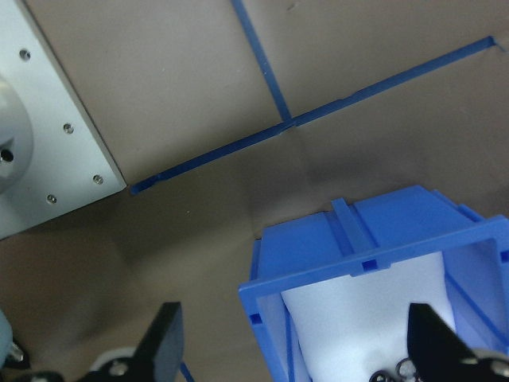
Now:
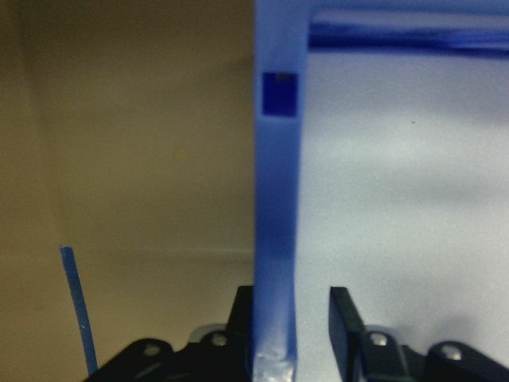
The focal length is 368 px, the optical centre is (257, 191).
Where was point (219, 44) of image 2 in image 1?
[241, 241]
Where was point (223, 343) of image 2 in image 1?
on the gripper
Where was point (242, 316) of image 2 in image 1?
on the gripper
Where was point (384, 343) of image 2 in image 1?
on the gripper
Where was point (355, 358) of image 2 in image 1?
on the gripper
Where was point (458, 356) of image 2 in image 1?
on the gripper
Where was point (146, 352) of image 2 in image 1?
on the gripper
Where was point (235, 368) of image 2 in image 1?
on the gripper
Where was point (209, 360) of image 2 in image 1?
on the gripper
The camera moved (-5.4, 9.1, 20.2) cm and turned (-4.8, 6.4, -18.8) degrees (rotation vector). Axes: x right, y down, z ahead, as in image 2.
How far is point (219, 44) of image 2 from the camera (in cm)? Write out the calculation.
Same point in image 1: (241, 241)
Lens distortion: small
With the camera's turn undone = (241, 241) rotated by (4.8, -6.4, 18.8) degrees = (190, 196)
Shift in y = 196 − 44 = 152 px
Pixels from centre = 196 − 191 = 5 px
Depth = (focal length × move down − pixels from centre × move ahead) ÷ shift = (368 × 9.1 − 5 × 20.2) ÷ 152 = (3348.8 − 101) ÷ 152 = 3247.8 ÷ 152 = 21.4 cm
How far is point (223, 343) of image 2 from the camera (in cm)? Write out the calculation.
Same point in image 1: it moves with the camera, so can't triangulate
Estimated depth ≈ 11.1 cm
